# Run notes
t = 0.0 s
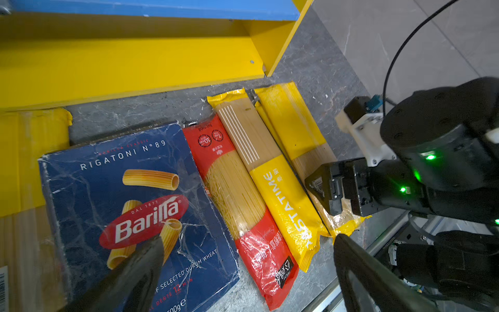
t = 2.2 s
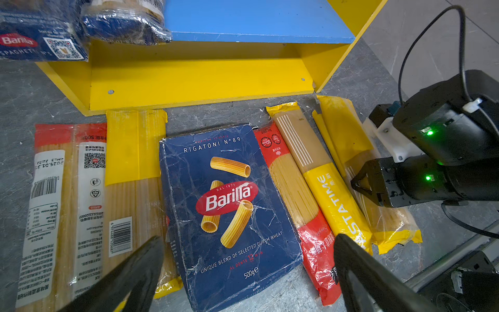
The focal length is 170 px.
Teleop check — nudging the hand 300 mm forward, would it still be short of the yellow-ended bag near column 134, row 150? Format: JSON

{"answer": false}

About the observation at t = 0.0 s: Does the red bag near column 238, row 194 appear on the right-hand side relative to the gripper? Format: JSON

{"answer": false}

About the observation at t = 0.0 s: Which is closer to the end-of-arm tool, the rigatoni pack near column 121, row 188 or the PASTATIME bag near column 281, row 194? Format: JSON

{"answer": "rigatoni pack"}

